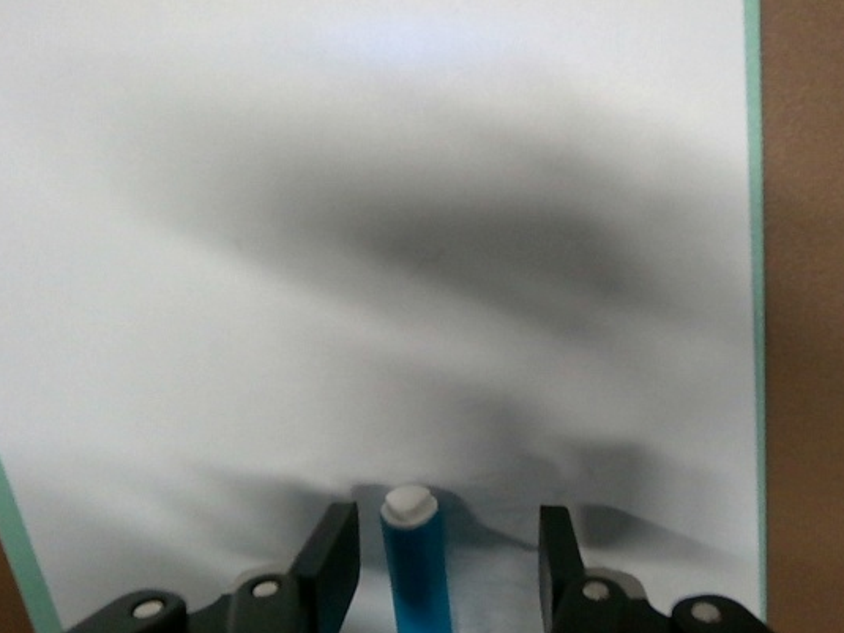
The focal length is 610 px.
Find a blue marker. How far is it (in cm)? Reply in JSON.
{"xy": [418, 599], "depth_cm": 16.3}
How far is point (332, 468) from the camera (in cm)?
16.8
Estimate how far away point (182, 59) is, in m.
0.143
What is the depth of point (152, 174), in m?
0.150
